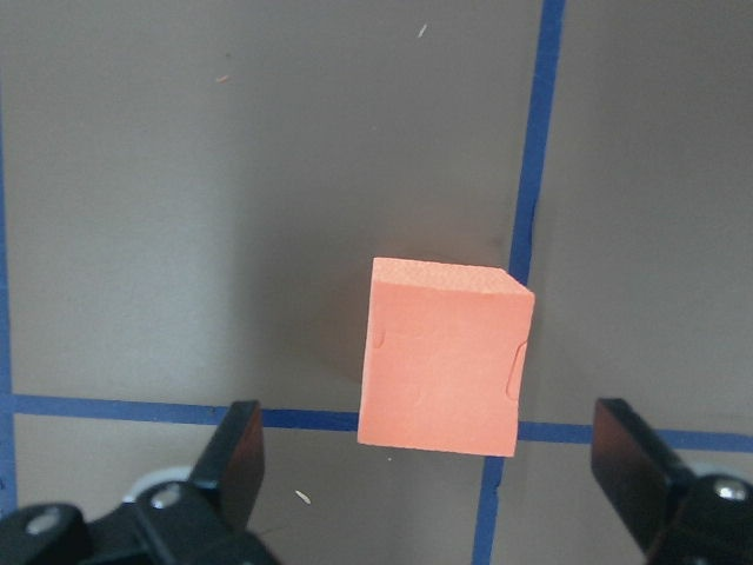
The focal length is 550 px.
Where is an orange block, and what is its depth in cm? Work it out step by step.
Location: (446, 357)
Edge pixels: (365, 350), (522, 364)
Apparent span = sqrt((522 - 365)^2 + (364 - 350)^2) = 158 px
Physical span ≈ 5.7 cm
Distance from the camera = focal length * physical span / apparent span = 550 * 5.7 / 158 = 19.8 cm
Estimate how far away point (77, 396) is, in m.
0.262
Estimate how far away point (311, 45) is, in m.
0.234
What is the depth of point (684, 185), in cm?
24.7
